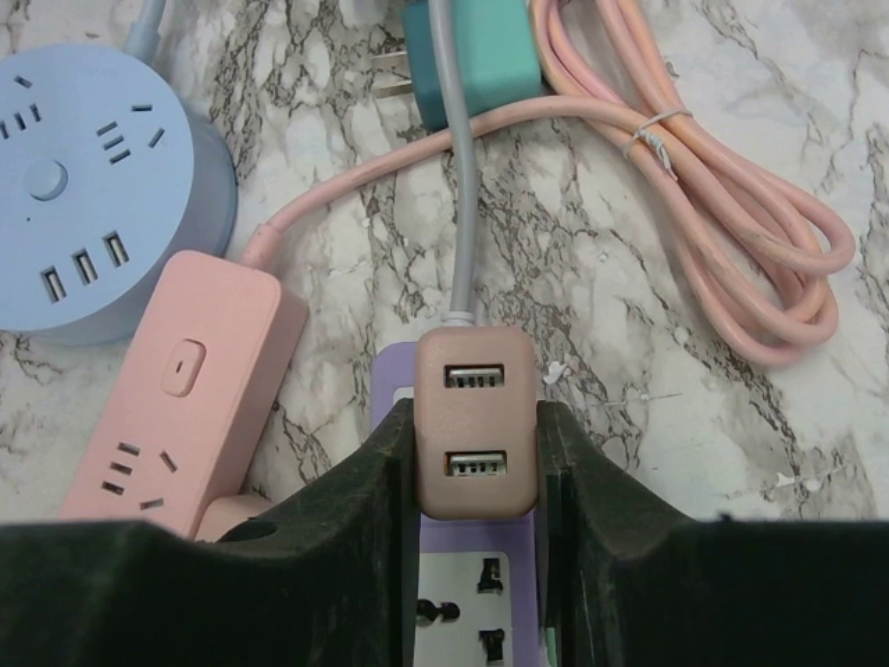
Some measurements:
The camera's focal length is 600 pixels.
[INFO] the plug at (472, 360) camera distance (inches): 5.0
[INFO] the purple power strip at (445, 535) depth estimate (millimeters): 176
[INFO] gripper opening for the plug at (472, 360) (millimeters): 25
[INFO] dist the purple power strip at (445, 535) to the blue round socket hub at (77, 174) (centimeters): 17.9
